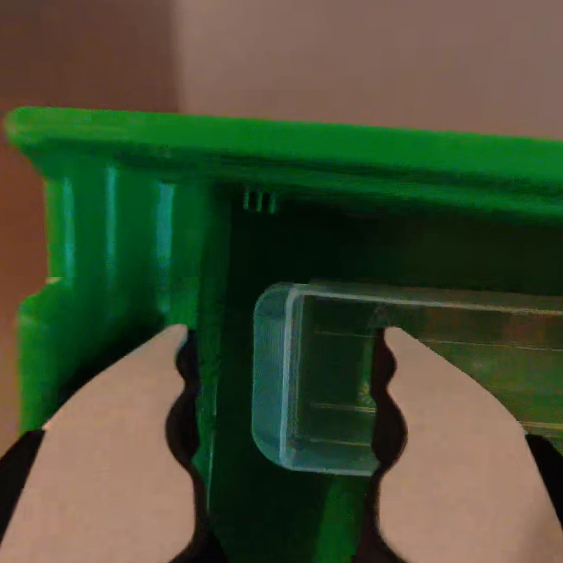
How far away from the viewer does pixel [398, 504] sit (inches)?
Somewhere near 2.9 inches.

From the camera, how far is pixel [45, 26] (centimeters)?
Somewhere near 19.4 centimeters.

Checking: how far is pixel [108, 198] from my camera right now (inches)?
That's 4.5 inches.

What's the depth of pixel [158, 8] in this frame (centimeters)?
I'd estimate 18.8 centimeters.

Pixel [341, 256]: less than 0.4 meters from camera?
Yes.

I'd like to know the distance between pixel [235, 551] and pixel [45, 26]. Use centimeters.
Somewhere around 20.7 centimeters.

